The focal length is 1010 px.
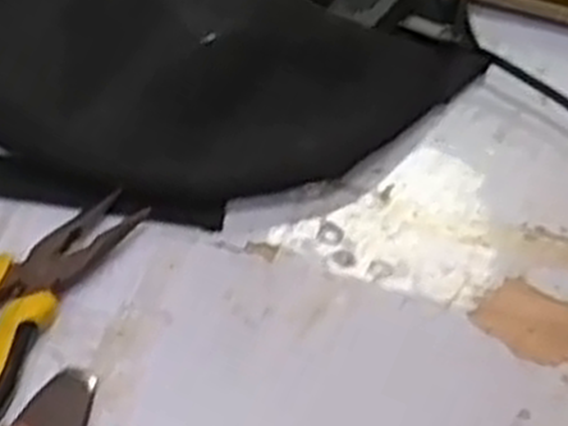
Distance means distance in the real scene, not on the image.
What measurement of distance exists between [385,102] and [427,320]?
112 millimetres

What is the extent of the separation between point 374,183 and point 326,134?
0.030m

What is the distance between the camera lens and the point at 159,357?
0.390 meters

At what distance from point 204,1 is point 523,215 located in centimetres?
16.8

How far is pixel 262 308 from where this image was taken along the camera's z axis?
415mm

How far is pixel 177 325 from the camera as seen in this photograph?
400 millimetres

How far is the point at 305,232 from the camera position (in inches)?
17.32

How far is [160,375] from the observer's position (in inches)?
15.18

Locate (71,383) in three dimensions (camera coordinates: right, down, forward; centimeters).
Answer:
(-7.8, 6.3, 36.5)

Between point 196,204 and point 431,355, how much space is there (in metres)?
0.111

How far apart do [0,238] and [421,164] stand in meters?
0.194

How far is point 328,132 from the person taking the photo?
47.2cm

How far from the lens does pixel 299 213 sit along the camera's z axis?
448 millimetres

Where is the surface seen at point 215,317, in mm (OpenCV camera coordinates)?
(-28, 42, 407)

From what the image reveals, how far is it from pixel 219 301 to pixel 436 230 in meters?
0.101

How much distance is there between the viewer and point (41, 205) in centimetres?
42.7

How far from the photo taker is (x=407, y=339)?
1.370 ft

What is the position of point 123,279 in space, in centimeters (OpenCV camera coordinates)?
(-6.5, 2.7, 40.8)
